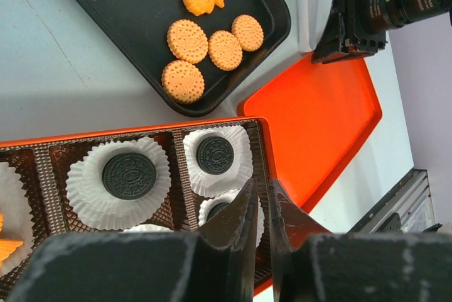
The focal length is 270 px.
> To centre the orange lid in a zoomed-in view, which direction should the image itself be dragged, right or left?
left
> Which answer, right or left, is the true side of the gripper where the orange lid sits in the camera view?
right
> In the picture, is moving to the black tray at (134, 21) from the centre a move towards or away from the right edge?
away from
